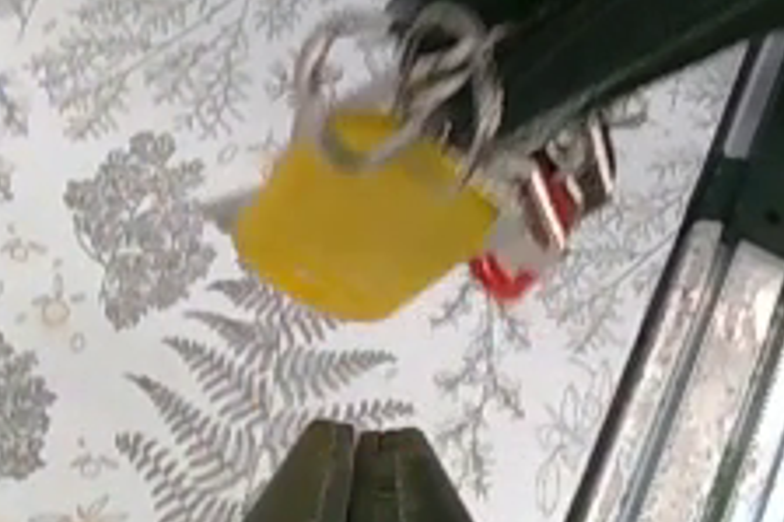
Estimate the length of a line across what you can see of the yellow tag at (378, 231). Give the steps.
Actual size ≈ 2.2 cm
Opposite edges: (281, 162), (438, 274)
Size in the image = √((438 - 281)² + (274 - 162)²) = 193 px
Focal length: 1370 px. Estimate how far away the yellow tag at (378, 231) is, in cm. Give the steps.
Depth = focal length × actual size / size in the image = 1370 × 2.2 / 193 = 15.6 cm
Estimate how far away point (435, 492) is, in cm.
11.7
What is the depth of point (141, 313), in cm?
49.0
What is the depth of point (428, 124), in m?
0.130
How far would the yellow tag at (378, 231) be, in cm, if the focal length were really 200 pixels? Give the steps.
Depth = focal length × actual size / size in the image = 200 × 2.2 / 193 = 2.3 cm
